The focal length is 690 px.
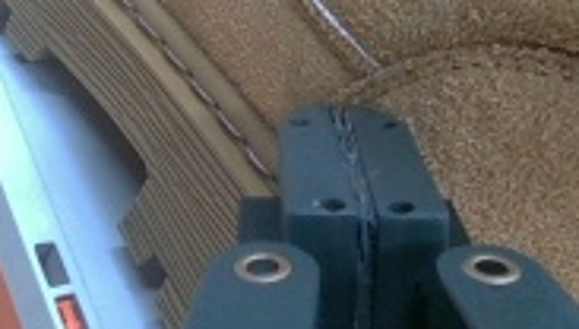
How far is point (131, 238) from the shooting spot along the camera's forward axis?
0.465ft

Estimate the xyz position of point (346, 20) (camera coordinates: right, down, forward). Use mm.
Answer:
(10, -24, 117)

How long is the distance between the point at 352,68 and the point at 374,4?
11 millimetres

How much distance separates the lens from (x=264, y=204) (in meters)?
0.098

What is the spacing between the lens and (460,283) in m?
0.074

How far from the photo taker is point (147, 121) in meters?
0.136

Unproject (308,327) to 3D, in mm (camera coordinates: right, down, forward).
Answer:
(2, 16, 67)

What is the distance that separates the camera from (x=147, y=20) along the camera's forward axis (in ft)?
0.475

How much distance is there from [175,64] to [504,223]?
6.9cm

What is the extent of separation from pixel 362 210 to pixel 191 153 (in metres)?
0.051

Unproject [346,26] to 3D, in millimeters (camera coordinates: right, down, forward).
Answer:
(10, -23, 118)

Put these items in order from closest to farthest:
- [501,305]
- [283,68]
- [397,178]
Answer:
[501,305]
[397,178]
[283,68]

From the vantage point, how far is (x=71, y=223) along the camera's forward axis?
0.464 feet

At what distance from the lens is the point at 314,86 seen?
0.124m

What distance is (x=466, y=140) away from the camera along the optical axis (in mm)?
113

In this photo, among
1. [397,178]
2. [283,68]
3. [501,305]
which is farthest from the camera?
[283,68]

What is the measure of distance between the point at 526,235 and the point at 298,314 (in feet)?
0.200

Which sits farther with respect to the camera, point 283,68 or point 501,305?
point 283,68

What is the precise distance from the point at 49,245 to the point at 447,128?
0.080 m

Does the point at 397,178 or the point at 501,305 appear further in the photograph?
the point at 397,178

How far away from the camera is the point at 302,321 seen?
68 millimetres
